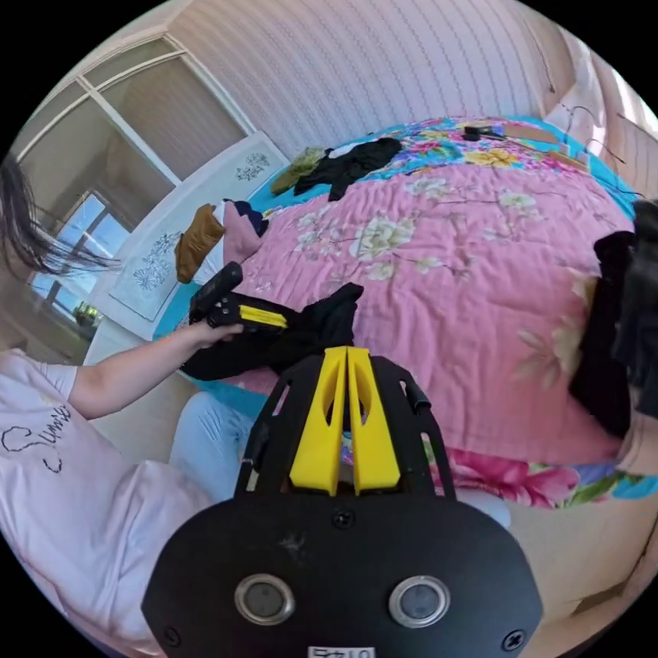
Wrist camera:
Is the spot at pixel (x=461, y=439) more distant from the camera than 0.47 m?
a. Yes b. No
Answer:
b
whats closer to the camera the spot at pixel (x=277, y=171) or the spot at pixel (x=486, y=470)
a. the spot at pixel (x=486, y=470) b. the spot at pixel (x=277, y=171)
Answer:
a
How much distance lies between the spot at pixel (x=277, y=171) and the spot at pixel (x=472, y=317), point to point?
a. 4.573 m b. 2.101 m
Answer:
b
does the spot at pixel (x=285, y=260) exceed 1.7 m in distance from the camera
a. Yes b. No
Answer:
b
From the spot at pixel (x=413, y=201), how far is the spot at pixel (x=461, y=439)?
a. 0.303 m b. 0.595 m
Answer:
b
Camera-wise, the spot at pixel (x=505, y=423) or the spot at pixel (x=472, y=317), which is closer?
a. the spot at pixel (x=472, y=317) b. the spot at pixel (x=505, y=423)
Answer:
b
